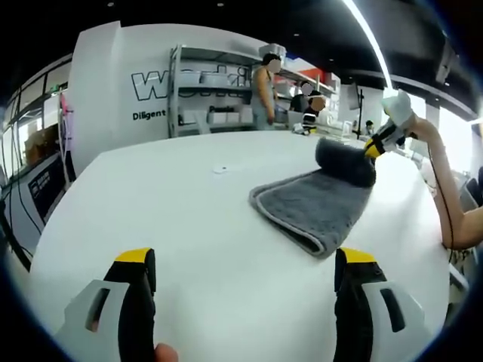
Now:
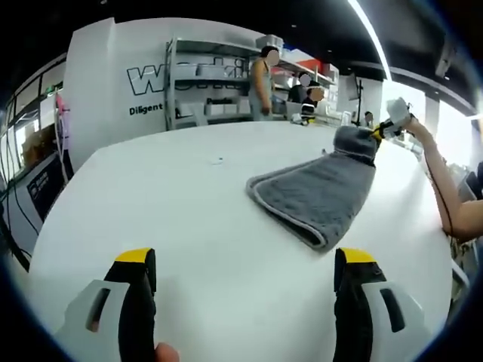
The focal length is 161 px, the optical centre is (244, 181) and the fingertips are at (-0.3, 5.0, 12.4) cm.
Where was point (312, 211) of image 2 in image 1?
[312, 220]
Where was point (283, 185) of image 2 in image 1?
[284, 195]
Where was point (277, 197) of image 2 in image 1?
[278, 206]
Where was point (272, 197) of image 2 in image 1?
[273, 207]
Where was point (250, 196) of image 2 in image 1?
[253, 206]
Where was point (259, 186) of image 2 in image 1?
[262, 196]
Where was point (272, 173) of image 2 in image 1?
[274, 183]
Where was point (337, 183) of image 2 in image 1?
[336, 194]
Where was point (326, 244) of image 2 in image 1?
[325, 251]
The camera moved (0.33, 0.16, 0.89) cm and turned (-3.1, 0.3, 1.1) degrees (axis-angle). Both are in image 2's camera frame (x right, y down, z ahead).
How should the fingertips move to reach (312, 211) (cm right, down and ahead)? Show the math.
In image 1: (312, 220)
Lens distortion: small
Corrected for the turn = (312, 220) rotated by (3.1, -0.3, -1.1) degrees = (311, 210)
Shift in x = 311 − 312 = -1 px, too small to triangulate
Depth ≈ 19.9 cm
Right of the camera ≈ 9.2 cm
Down from the camera ≈ 4.0 cm
From the fingertips = (right, down, depth) − fingertips = (9.2, 4.0, 19.9) − (-0.3, 5.0, 12.4) = (9.5, -1.0, 7.5) cm
Between the fingers? no
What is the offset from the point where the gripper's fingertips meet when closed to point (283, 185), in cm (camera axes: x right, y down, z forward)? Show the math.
In image 1: (284, 195)
Lens distortion: small
Corrected for the turn = (284, 195) rotated by (3.1, -0.3, -1.1) degrees = (283, 185)
Shift in x = 283 − 283 = 0 px, too small to triangulate
Depth ≈ 26.3 cm
Right of the camera = (x − centre x) × depth ÷ focal length = (283 − 244) × 26.3 ÷ 161 = 6.4 cm
Down from the camera = (y − centre y) × depth ÷ focal length = (185 − 181) × 26.3 ÷ 161 = 0.7 cm
From the fingertips = (right, down, depth) − fingertips = (6.4, 0.7, 26.3) − (-0.3, 5.0, 12.4) = (6.7, -4.3, 13.9) cm
Between the fingers? no
